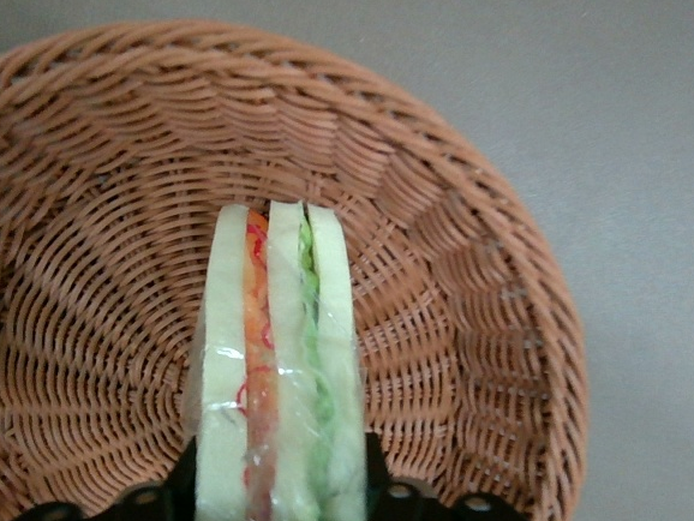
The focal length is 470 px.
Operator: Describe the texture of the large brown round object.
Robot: It has a woven texture of thin interlaced strands, with a thick braided rim.
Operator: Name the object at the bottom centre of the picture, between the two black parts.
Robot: a wrapped sandwich
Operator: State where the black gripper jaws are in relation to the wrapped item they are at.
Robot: on either side of it
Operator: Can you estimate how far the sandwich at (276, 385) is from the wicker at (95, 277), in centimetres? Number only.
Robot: 11.6
